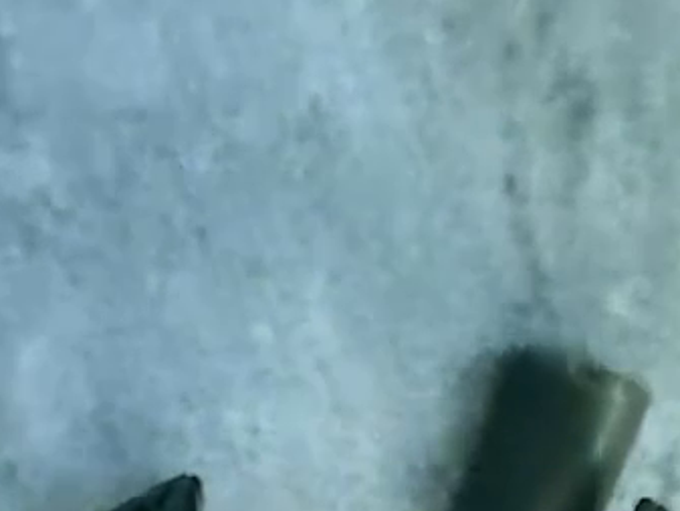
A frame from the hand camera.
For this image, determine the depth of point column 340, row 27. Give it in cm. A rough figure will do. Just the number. 12
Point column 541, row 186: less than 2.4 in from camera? no
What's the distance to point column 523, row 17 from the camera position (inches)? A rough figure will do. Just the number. 5
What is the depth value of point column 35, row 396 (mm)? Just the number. 116
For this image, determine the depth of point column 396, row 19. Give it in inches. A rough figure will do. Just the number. 5
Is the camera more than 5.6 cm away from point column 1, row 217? yes
